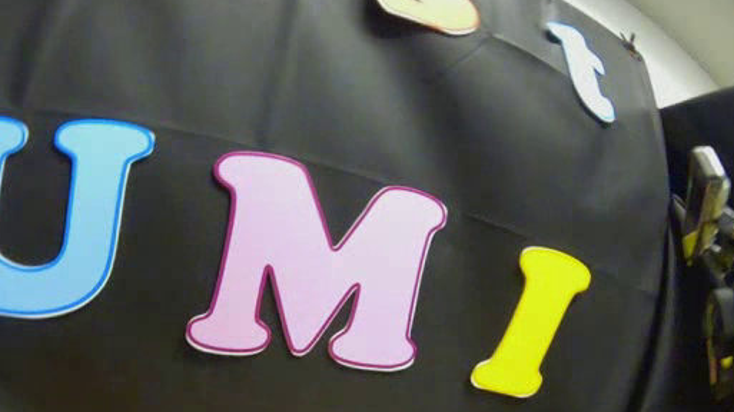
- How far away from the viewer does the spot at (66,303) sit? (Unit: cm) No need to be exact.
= 50
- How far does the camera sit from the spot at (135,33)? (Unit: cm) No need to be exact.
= 58
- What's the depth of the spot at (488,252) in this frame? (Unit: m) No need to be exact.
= 0.77
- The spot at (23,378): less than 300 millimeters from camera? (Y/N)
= N
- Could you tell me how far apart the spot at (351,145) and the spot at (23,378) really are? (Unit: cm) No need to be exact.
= 63
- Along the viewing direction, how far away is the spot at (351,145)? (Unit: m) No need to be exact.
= 0.68
